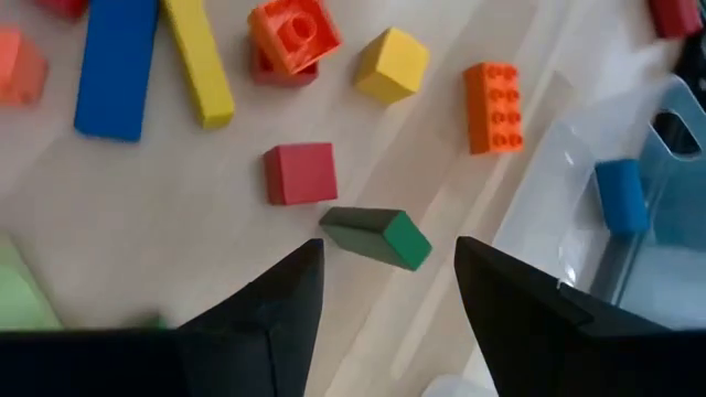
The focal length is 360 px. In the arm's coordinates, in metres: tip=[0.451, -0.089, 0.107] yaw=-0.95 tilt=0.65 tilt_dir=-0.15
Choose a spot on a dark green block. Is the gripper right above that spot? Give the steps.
Dark green block: pixel (378, 238)
Spot straight below the gripper: (283, 246)
Offset right in the image ≈ 0.021 m
Offset up in the image ≈ 0.006 m
Image right, in the arm's axes = (cos(yaw), sin(yaw)) = (cos(-0.95), sin(-0.95)) = (0.582, -0.813)
Image up, in the arm's axes = (-sin(yaw), cos(yaw)) = (0.813, 0.582)
Move = offset right × image right + offset up × image up = 0.021 × (0.582, -0.813) + 0.006 × (0.813, 0.582) = (0.017, -0.014) m
Target = tip + move = (0.451, -0.089) + (0.017, -0.014) = (0.468, -0.103) m
Distance to move = √(0.017² + (-0.014)²) = 0.022 m
Lined up (within 0.02 m)? 0.022 ≥ 0.02, so no
